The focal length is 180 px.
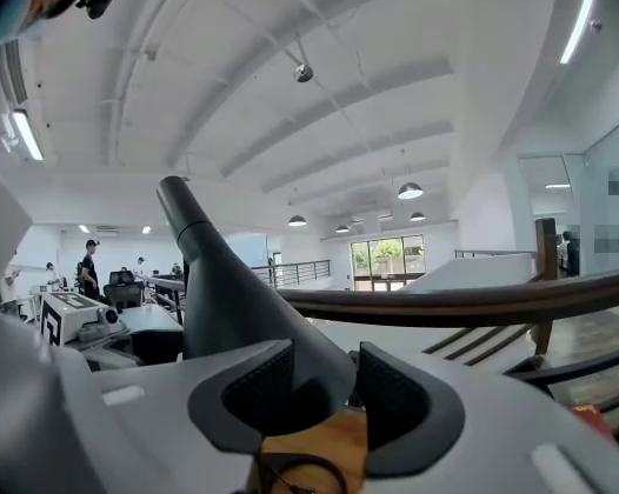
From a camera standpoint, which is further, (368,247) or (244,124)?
(368,247)

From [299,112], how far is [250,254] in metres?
4.918

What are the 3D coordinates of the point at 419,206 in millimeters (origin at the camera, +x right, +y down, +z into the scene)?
(4534, -1737, 6551)

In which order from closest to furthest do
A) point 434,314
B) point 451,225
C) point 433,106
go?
point 434,314 → point 433,106 → point 451,225

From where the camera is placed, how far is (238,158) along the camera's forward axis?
4.696 meters

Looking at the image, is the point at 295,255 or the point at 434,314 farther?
the point at 295,255

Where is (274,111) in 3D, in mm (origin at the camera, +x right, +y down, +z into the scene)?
(-773, -2879, 3286)

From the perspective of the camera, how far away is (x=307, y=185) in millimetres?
6233

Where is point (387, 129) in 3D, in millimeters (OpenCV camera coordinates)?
(1874, -2921, 3736)

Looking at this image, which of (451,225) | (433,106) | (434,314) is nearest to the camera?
(434,314)

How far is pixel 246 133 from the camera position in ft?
12.505

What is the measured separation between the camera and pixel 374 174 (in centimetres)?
551.7

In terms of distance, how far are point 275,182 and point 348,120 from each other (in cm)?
334.2

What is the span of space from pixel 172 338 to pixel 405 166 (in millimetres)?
6298

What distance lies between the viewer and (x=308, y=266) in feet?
23.346

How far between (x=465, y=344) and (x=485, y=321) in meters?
2.551

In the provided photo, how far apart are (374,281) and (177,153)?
7984 mm

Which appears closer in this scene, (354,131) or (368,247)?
(354,131)

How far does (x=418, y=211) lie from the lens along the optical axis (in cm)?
658.1

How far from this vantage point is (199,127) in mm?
3308

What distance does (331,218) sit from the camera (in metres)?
7.630

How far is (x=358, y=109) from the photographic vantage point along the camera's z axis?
3.227 metres

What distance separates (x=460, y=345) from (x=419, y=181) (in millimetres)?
5515
